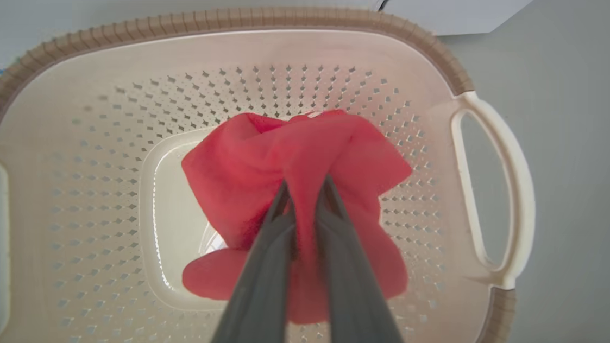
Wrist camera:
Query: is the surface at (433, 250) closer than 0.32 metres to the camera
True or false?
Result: true
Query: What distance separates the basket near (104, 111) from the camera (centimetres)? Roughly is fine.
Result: Its depth is about 21 centimetres.
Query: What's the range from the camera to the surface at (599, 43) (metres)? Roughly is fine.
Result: Maybe 0.35 metres.
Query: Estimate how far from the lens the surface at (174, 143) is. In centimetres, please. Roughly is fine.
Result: Estimated at 31 centimetres.
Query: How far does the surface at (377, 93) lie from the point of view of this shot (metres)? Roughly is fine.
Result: It's about 0.23 metres away.
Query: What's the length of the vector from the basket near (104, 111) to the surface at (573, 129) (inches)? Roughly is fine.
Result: Close to 21 inches.
